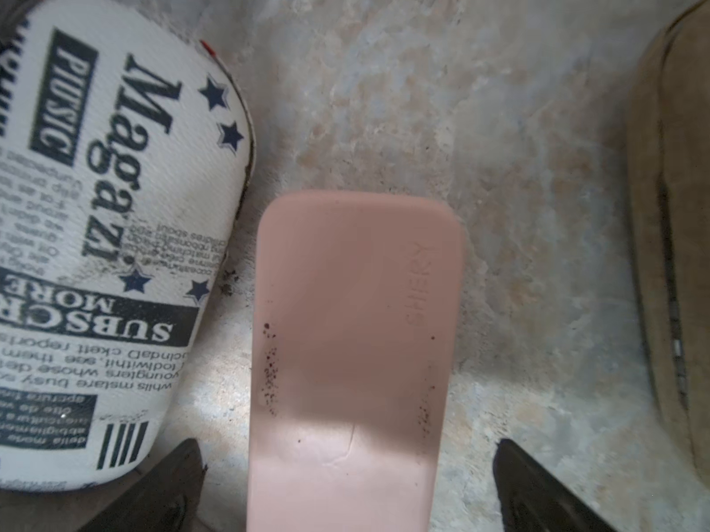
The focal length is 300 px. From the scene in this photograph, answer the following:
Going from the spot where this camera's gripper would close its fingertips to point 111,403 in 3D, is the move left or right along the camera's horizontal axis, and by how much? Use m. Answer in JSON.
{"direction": "left", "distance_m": 0.084}

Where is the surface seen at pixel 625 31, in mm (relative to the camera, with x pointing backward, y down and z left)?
(-122, -82, -101)

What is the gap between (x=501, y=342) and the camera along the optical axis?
0.13 m

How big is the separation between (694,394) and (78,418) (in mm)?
211

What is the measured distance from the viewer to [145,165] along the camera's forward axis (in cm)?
8.7

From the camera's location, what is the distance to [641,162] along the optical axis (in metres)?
0.11

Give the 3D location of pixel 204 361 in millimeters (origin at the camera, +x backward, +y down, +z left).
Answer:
(-140, 44, 73)

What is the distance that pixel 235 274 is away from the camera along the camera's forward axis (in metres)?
0.14

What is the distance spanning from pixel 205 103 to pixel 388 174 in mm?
71

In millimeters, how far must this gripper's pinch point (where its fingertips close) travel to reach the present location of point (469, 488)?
83

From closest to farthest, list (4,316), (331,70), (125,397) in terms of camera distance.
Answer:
(4,316), (125,397), (331,70)

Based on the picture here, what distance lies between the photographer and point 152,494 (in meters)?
0.07

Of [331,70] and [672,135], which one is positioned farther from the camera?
[331,70]

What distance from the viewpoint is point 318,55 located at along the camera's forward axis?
0.421ft

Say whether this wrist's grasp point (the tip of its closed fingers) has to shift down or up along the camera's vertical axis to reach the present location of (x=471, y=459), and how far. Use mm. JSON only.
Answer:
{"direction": "down", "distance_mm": 28}

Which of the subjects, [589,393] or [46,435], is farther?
[589,393]

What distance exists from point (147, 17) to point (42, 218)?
0.06 metres

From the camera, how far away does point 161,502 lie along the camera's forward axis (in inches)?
2.71

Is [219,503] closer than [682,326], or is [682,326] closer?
[682,326]

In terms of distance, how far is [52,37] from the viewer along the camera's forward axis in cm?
7.2

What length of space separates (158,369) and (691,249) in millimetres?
185

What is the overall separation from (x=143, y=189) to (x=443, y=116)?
0.11 m

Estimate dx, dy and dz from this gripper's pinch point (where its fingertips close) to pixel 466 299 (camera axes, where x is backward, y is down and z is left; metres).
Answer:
(-0.039, -0.041, -0.051)

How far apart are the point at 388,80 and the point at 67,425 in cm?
16.9

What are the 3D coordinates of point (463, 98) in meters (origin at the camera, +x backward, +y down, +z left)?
(-0.126, -0.063, -0.044)

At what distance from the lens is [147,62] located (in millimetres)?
83

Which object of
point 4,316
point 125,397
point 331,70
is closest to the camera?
point 4,316
